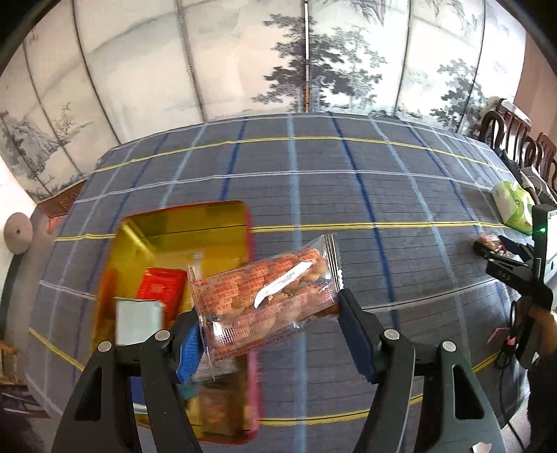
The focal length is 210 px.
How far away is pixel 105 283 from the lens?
17.9 centimetres

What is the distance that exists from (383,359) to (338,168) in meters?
0.312

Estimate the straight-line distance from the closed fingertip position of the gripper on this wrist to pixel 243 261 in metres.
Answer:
0.097

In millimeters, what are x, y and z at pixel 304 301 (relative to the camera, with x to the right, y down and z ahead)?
(13, 32, 103)

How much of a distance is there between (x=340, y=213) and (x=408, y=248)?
0.101 meters

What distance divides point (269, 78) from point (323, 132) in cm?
55.9

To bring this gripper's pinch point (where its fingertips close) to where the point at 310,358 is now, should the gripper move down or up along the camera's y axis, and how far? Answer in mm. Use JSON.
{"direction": "down", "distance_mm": 79}

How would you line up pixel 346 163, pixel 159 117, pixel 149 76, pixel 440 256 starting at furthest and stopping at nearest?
1. pixel 159 117
2. pixel 149 76
3. pixel 346 163
4. pixel 440 256

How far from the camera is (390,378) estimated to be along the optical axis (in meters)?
0.048

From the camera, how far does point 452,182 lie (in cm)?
30.5

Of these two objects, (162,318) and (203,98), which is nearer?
(162,318)

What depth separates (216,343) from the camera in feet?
0.294

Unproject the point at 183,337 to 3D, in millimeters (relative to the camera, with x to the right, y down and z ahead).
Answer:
(-37, 40, 72)

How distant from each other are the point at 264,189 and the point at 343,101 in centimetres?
80.9

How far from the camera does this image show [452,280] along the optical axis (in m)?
0.203

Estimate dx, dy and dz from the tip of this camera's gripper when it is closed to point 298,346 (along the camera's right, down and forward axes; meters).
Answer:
(0.020, 0.069, 0.053)

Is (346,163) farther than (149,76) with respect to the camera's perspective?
No

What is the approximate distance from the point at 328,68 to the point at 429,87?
0.568 meters

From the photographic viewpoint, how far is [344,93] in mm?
774

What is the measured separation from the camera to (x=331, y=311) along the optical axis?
10.3 cm

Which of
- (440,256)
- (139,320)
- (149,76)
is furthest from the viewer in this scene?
(149,76)

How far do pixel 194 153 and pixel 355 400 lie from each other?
18.03 inches

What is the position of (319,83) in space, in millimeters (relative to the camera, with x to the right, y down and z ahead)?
(175, -647, 727)

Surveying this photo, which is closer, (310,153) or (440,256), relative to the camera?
(440,256)

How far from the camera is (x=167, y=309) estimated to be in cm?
19.2

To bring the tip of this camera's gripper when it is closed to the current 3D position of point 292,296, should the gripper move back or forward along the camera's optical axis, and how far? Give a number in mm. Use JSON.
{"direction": "back", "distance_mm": 27}

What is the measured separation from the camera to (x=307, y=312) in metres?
0.101
